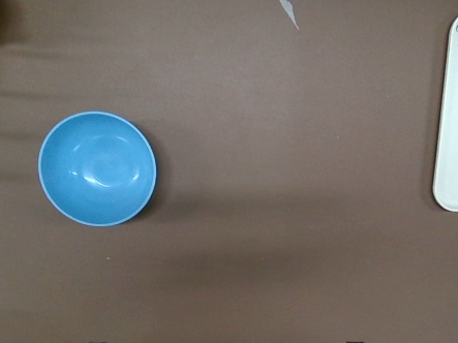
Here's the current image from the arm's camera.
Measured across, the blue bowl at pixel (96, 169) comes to 0.134 meters.
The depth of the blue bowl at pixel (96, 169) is 0.506 meters.
